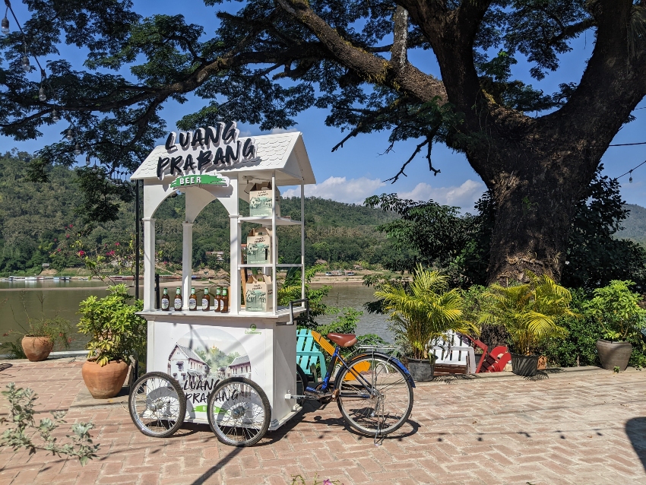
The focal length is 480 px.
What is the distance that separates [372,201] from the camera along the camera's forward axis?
1058 centimetres

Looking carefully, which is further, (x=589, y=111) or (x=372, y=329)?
(x=372, y=329)

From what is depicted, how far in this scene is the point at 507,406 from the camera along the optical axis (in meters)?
5.34

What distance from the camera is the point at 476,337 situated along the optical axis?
7.81 metres

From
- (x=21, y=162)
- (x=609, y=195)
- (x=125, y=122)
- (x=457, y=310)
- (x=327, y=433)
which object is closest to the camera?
(x=327, y=433)

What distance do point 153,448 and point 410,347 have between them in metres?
3.96

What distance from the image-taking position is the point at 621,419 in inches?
193

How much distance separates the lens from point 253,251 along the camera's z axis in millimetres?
4531

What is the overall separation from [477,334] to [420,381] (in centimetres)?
112

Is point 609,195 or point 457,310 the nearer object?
point 457,310

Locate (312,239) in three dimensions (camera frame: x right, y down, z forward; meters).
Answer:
(-0.55, -0.18, 25.88)

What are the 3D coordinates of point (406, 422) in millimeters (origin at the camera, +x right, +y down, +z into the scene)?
(818, 1766, 4754)

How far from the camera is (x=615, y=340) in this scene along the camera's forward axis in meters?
7.34

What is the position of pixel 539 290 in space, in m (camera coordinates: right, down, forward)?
(3.09, 0.68, 6.92)

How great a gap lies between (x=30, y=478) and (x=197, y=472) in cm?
119

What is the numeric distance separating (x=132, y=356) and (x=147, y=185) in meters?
2.34

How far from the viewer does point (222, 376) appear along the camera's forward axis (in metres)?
4.35

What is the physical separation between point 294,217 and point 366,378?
2.10m

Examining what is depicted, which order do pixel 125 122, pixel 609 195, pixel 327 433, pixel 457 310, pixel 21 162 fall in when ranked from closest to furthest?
1. pixel 327 433
2. pixel 457 310
3. pixel 609 195
4. pixel 125 122
5. pixel 21 162

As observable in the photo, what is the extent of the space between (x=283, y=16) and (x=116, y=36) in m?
3.96

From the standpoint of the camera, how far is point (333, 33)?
31.3ft

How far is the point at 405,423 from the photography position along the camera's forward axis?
4715 mm

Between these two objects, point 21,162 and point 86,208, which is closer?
point 86,208
